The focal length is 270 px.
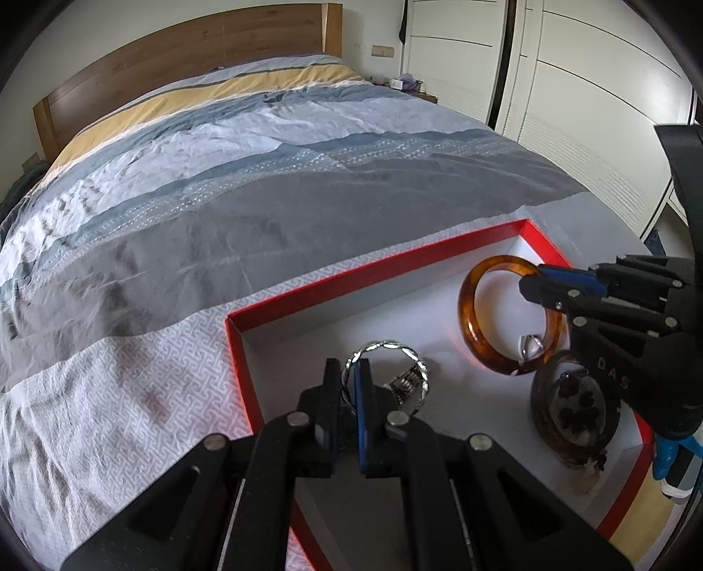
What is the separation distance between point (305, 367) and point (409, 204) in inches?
6.83

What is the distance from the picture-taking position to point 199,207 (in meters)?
0.236

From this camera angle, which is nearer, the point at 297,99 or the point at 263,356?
the point at 263,356

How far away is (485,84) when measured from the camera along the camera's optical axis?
0.919 m

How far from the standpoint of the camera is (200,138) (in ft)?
1.333

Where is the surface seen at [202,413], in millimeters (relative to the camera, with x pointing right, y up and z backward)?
(-75, -61, -116)

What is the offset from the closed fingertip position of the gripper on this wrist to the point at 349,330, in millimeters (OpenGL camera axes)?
(1, 16, -16)

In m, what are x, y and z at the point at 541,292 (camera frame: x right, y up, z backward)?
(0.115, 0.002, -0.131)

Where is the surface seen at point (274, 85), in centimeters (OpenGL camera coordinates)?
(-29.0, 83.4, -79.9)

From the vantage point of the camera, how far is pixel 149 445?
99mm

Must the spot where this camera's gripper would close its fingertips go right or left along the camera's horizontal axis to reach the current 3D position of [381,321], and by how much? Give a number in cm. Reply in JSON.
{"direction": "right", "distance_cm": 1.9}

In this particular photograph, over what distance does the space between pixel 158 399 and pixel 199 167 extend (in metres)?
0.325

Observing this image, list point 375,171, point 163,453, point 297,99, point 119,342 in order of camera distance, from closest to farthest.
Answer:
point 163,453 < point 119,342 < point 375,171 < point 297,99

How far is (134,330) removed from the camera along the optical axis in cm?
14.0

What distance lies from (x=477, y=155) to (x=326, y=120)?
278mm

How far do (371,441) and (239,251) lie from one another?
0.169 metres

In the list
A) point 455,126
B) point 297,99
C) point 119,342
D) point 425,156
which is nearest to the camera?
point 119,342

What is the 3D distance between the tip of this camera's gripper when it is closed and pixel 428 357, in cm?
4.5

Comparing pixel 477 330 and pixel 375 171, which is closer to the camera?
pixel 477 330

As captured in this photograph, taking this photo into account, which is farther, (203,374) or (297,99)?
(297,99)

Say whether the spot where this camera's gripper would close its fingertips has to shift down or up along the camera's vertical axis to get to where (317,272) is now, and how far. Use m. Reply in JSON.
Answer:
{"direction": "up", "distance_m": 0.050}

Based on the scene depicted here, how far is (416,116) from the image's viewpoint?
49.3cm

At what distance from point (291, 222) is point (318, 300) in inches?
4.33

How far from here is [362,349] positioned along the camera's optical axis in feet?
0.437

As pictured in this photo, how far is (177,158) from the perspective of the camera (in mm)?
345

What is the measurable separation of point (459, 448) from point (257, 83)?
1.207 meters

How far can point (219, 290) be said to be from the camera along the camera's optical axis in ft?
0.550
